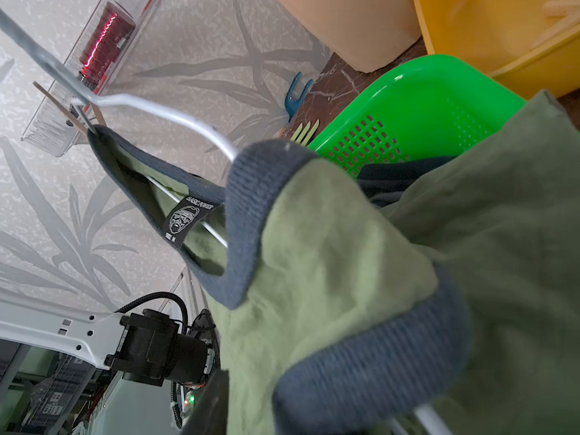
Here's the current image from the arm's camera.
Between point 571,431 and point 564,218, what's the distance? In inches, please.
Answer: Approx. 3.0 inches
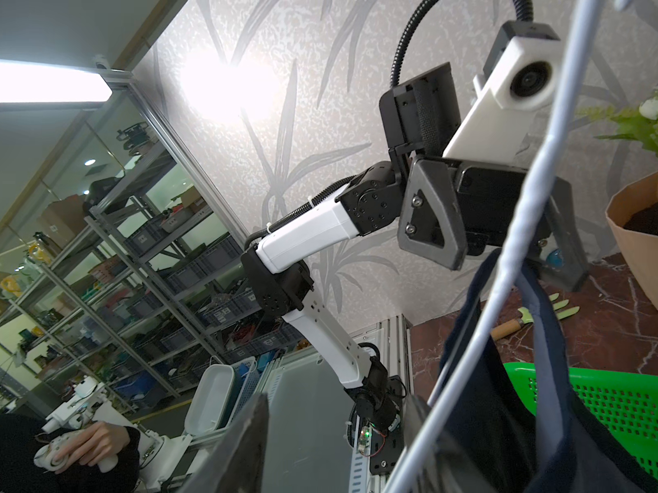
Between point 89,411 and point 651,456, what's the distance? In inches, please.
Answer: Approx. 47.4 inches
